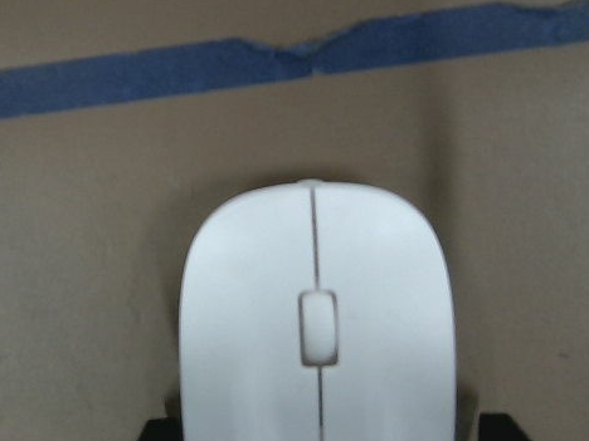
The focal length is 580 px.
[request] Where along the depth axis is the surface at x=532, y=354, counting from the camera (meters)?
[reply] 0.15 m
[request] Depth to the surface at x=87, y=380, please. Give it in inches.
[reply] 6 in
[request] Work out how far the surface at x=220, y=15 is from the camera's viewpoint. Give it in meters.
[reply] 0.12 m
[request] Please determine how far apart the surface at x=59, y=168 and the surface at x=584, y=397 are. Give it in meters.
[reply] 0.14 m
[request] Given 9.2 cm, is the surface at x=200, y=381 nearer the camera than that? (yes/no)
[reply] no
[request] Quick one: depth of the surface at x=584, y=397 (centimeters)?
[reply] 15 cm
